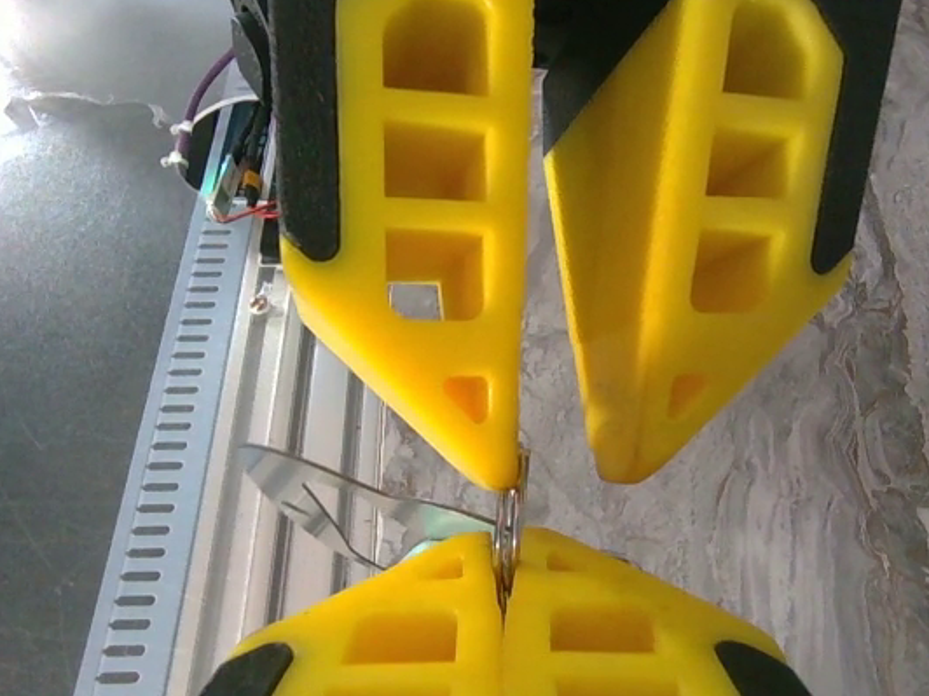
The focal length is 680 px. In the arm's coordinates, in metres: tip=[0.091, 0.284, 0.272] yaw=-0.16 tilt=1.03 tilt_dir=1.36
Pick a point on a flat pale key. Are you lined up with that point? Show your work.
Flat pale key: pixel (327, 501)
Going straight down, the gripper lands at: (502, 567)
Gap right in the image ≈ -0.069 m
Gap up in the image ≈ 0.088 m
Image right, in the arm's axes = (cos(yaw), sin(yaw)) = (cos(-0.16), sin(-0.16)) = (0.987, -0.159)
Image up, in the arm's axes = (-sin(yaw), cos(yaw)) = (0.159, 0.987)
Move = gap right · image right + gap up · image up = -0.069 · (0.987, -0.159) + 0.088 · (0.159, 0.987) = (-0.054, 0.098) m
Target = tip + move = (0.091, 0.284) + (-0.054, 0.098) = (0.037, 0.382) m
Length of the move = √((-0.054)² + 0.098²) = 0.112 m
Lined up (within 0.02 m)? 0.112 ≥ 0.02, so no
